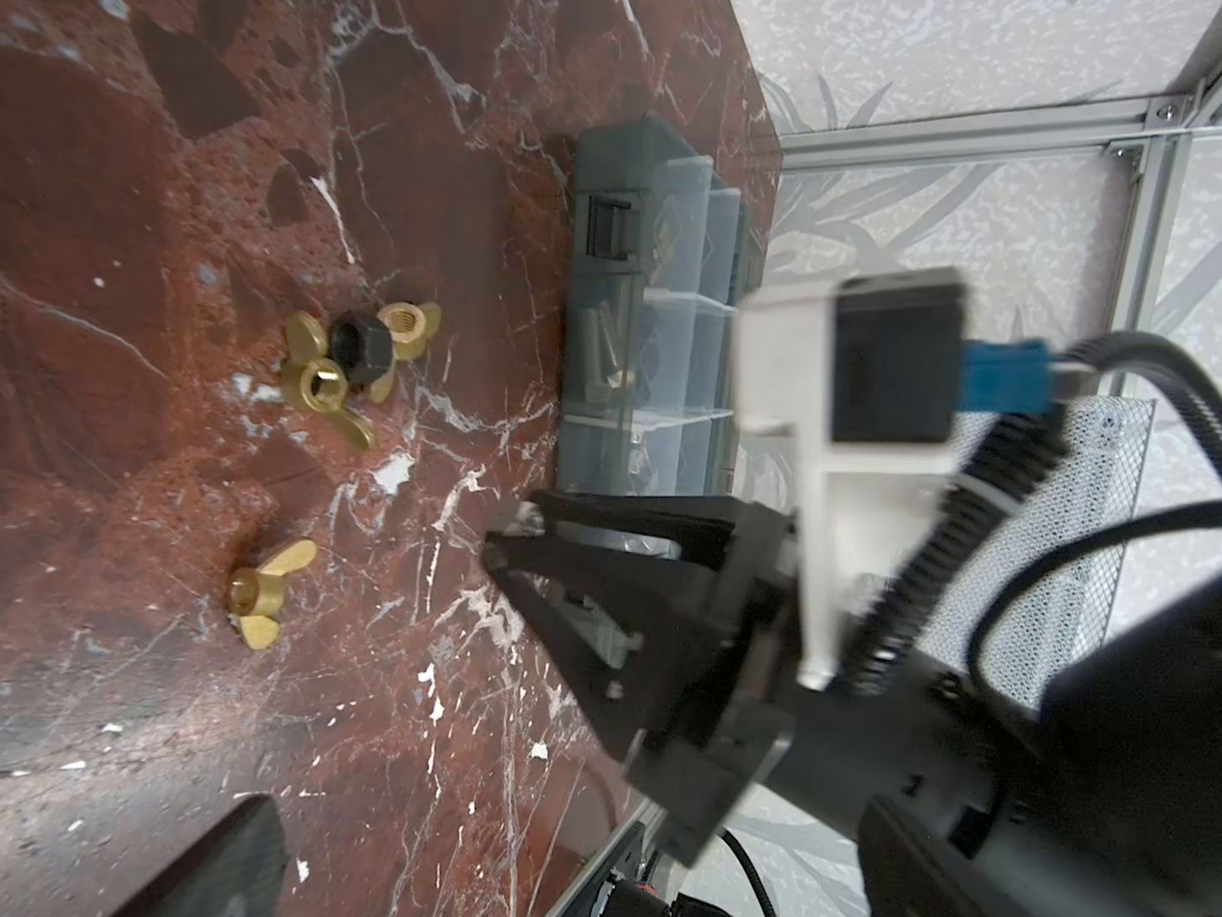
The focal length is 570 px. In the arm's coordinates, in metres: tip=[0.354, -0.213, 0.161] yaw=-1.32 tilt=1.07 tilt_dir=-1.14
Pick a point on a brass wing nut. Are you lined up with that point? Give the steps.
Brass wing nut: at (254, 597)
Spot straight below the gripper: (128, 614)
Gap right in the image ≈ 0.029 m
Gap up in the image ≈ -0.004 m
Image right, in the arm's axes = (cos(yaw), sin(yaw)) = (cos(-1.32), sin(-1.32)) = (0.248, -0.969)
Image up, in the arm's axes = (-sin(yaw), cos(yaw)) = (0.969, 0.248)
Move = gap right × image right + gap up × image up = 0.029 × (0.248, -0.969) + (-0.004) × (0.969, 0.248) = (0.003, -0.029) m
Target = tip + move = (0.354, -0.213) + (0.003, -0.029) = (0.357, -0.242) m
Distance to move = √(0.003² + (-0.029)²) = 0.029 m
Lined up (within 0.02 m)? 0.029 ≥ 0.02, so no
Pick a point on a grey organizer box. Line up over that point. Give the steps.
Grey organizer box: at (638, 195)
Spot straight below the gripper: (128, 614)
Gap right in the image ≈ 0.233 m
Gap up in the image ≈ 0.128 m
Image right, in the arm's axes = (cos(yaw), sin(yaw)) = (cos(-1.32), sin(-1.32)) = (0.248, -0.969)
Image up, in the arm's axes = (-sin(yaw), cos(yaw)) = (0.969, 0.248)
Move = gap right × image right + gap up × image up = 0.233 × (0.248, -0.969) + 0.128 × (0.969, 0.248) = (0.182, -0.194) m
Target = tip + move = (0.354, -0.213) + (0.182, -0.194) = (0.536, -0.407) m
Distance to move = √(0.182² + (-0.194)²) = 0.266 m
Lined up to begin with (within 0.02 m)? 0.266 ≥ 0.02, so no
